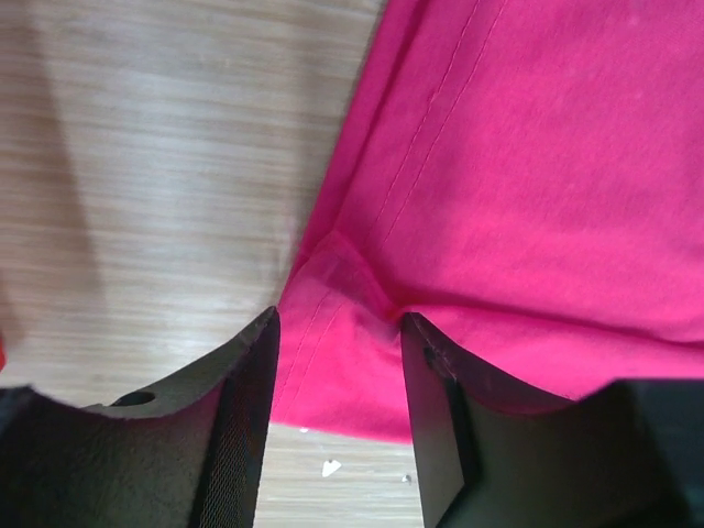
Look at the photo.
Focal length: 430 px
- How far into the scene is pixel (675, 250), counting from the camera?
(A) 7.7 cm
(B) 15.9 cm
- B
- Which of the two, pixel (152, 80) or pixel (194, 307), is further from the camera?
(A) pixel (152, 80)
(B) pixel (194, 307)
- B
- What's the depth to pixel (626, 191)?
(A) 6.9 cm
(B) 14.3 cm
- B
- From the camera, how far is pixel (387, 77)?
(A) 23.0 cm
(B) 12.1 cm
- B
- How far does the camera sit from pixel (630, 229)?
(A) 6.5 cm
(B) 9.9 cm
(C) 15.2 cm
(D) 23.2 cm
- C
- Tell me the distance between pixel (675, 250) and pixel (190, 141).
(A) 26.4 cm
(B) 17.4 cm
(C) 11.5 cm
- B
- How far is pixel (626, 191) located from pixel (630, 229)?
(A) 3.4 cm
(B) 1.6 cm
(C) 7.2 cm
- B
